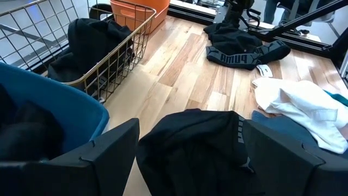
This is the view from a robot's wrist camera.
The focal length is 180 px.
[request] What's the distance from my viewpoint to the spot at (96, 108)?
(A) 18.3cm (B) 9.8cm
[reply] (A) 18.3cm
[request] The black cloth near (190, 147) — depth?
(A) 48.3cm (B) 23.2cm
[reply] (B) 23.2cm
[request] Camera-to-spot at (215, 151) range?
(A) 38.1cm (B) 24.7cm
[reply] (B) 24.7cm
